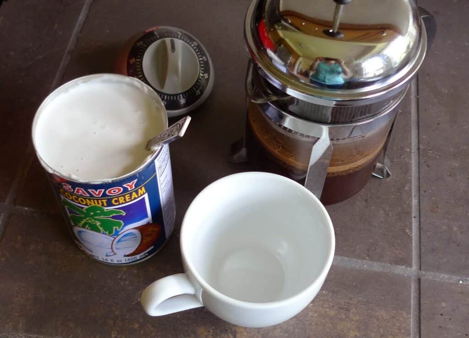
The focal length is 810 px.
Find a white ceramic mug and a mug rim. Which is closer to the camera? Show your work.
White ceramic mug: at (249, 252), depth ≈ 53.5 cm
Mug rim: at (268, 303), depth ≈ 44.4 cm
Compare the depths: 44.4 < 53.5
Closer to the camera: mug rim
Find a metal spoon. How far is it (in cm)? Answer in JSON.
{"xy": [169, 134], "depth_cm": 45.0}
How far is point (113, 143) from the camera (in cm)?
47.7
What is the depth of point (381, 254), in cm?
54.6
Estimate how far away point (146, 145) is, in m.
0.475
